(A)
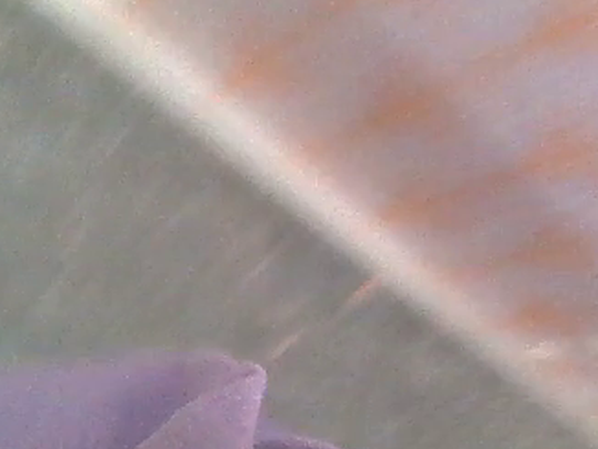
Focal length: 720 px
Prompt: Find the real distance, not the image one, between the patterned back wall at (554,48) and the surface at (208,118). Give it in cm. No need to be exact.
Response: The distance of the patterned back wall at (554,48) from the surface at (208,118) is about 22 centimeters.

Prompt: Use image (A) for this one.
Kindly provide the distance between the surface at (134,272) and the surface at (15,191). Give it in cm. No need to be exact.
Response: The estimated distance from the surface at (15,191) to the surface at (134,272) is 7 centimeters.

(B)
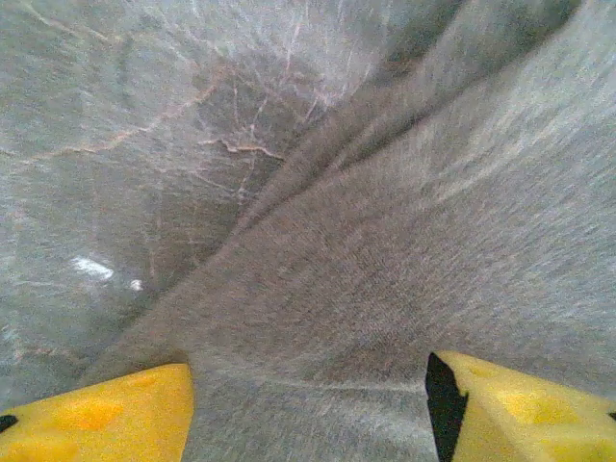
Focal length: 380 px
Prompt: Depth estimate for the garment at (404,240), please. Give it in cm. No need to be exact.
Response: The depth at the garment at (404,240) is 11 centimeters.

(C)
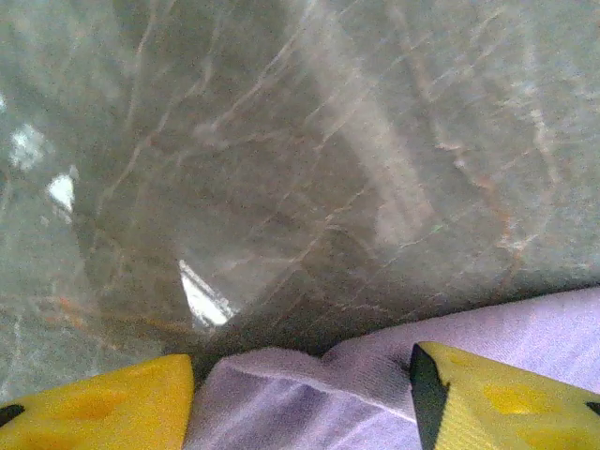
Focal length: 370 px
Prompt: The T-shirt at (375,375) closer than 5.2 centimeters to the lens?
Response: no

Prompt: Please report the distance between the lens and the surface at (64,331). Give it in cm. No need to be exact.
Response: By my estimate, the surface at (64,331) is 9 centimeters from the camera.

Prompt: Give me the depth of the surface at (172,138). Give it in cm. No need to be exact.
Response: The z-distance from the camera to the surface at (172,138) is 7 centimeters.

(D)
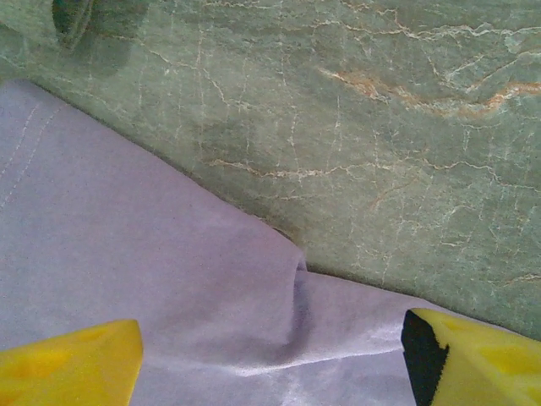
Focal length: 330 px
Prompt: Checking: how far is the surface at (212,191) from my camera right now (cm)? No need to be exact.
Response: From the viewpoint of this photo, the surface at (212,191) is 16 centimeters away.

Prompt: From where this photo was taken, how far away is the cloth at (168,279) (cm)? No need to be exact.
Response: In camera coordinates, the cloth at (168,279) has a depth of 17 centimeters.

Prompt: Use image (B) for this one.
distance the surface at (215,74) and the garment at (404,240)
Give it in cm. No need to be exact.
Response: distance from the surface at (215,74) to the garment at (404,240) is roughly 7 centimeters

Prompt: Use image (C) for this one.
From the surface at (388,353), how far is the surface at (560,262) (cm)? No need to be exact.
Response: In the real scene, the surface at (388,353) and the surface at (560,262) are separated by 7 centimeters, point to point.

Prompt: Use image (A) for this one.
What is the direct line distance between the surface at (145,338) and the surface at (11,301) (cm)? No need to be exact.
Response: Straight-line distance, the surface at (145,338) to the surface at (11,301): 7 centimeters.

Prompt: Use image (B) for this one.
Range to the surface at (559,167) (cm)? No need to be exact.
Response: The surface at (559,167) sits 11 centimeters from the camera.

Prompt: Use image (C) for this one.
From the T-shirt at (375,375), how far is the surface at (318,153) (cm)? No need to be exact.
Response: The actual distance between the T-shirt at (375,375) and the surface at (318,153) is close to 6 centimeters.

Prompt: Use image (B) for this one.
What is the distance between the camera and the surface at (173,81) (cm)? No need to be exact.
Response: The estimated depth of the surface at (173,81) from the camera is 9 centimeters.

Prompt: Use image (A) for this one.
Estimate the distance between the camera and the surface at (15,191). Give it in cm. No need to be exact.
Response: The surface at (15,191) sits 38 centimeters from the camera.

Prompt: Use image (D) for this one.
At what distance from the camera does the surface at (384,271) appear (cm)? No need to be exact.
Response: The depth of the surface at (384,271) is 18 centimeters.

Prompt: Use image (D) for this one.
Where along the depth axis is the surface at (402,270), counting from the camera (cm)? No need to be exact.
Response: The depth at the surface at (402,270) is 18 centimeters.

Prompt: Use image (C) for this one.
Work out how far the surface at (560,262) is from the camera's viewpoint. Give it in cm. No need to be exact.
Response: The depth of the surface at (560,262) is 12 centimeters.

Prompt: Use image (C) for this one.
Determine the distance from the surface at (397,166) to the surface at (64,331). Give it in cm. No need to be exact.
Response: The distance of the surface at (397,166) from the surface at (64,331) is about 9 centimeters.

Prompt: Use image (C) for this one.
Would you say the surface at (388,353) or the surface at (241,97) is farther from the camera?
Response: For the surface at (388,353) versus the surface at (241,97), the deeper object is the surface at (388,353).

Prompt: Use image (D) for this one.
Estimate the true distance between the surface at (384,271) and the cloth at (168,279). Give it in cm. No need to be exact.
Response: In the real scene, the surface at (384,271) and the cloth at (168,279) are separated by 12 centimeters, point to point.

